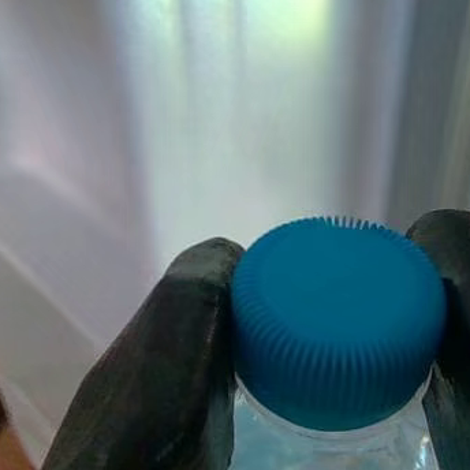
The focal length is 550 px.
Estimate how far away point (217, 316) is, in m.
0.069
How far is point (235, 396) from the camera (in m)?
0.079
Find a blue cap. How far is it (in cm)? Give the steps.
Pixel: (338, 297)
Edge pixels: (338, 219), (338, 429)
Size in the image = 429 - 219 = 210 px
Actual size ~ 2.9 cm
Distance from the camera = focal length * actual size / size in the image = 550 * 2.9 / 210 = 7.6 cm
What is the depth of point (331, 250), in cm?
7.8
